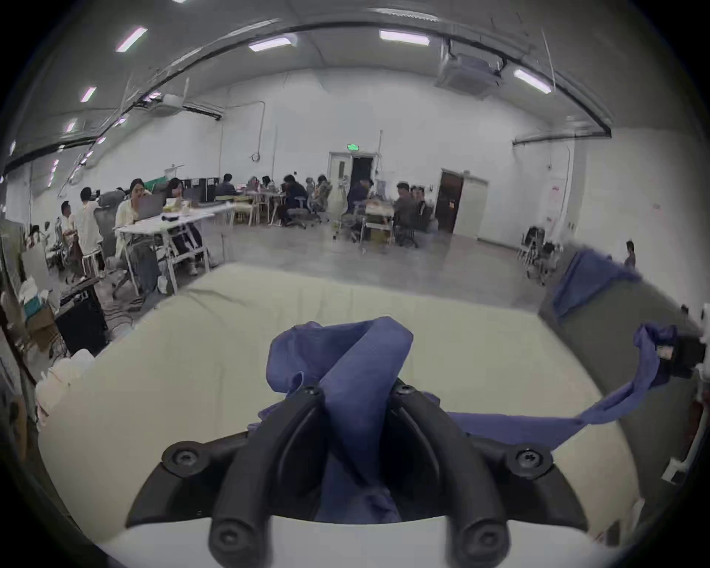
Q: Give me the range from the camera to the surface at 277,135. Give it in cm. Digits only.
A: 571.4
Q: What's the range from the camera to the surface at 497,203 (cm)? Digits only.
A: 574.9
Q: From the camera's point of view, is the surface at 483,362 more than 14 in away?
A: Yes
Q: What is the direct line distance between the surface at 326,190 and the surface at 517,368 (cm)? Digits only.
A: 530.5
